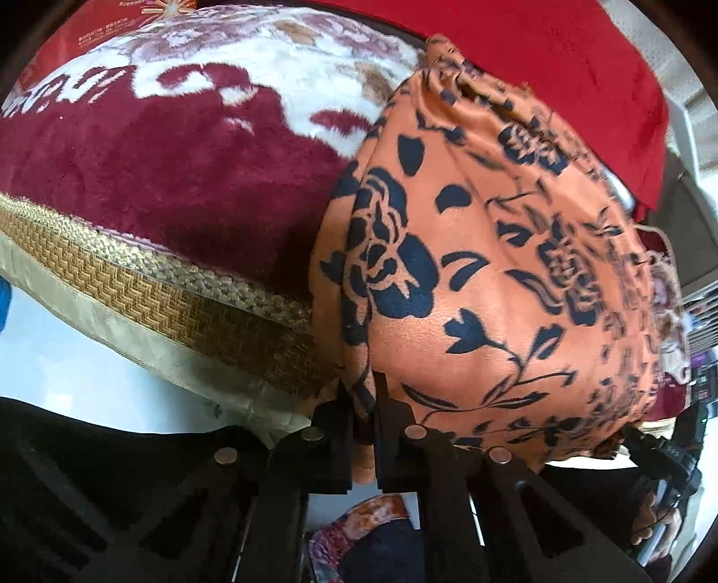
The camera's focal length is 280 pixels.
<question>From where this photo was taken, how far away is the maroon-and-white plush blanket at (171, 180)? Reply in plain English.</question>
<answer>Looks like 98 millimeters.</answer>
